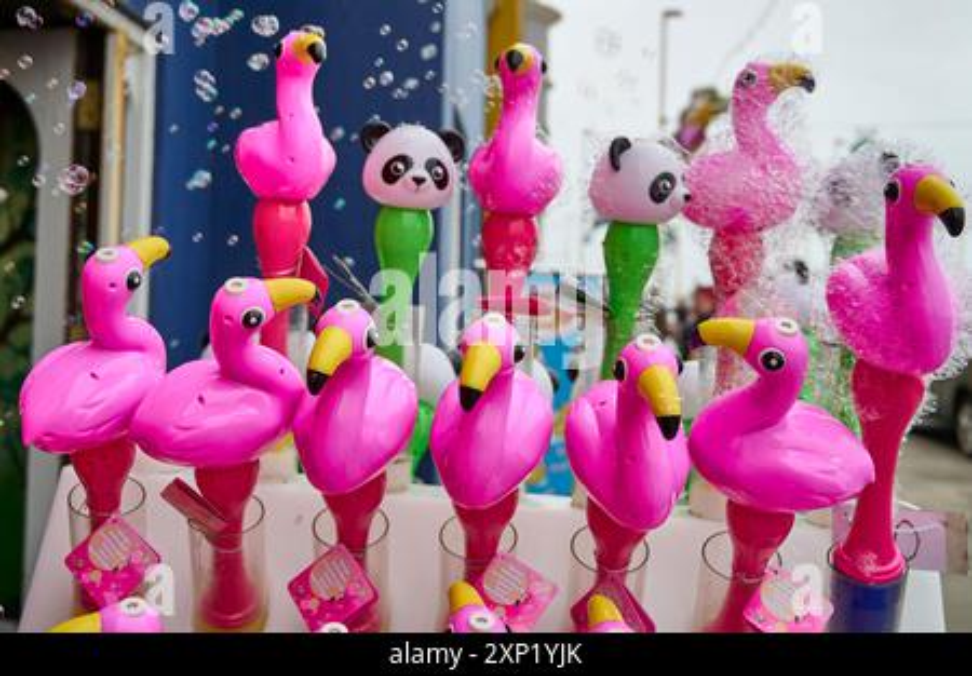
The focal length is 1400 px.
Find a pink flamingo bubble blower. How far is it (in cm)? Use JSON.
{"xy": [893, 350], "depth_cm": 96.8}
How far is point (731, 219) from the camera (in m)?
1.11
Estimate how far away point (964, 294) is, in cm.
97.7
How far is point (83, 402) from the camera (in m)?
0.99
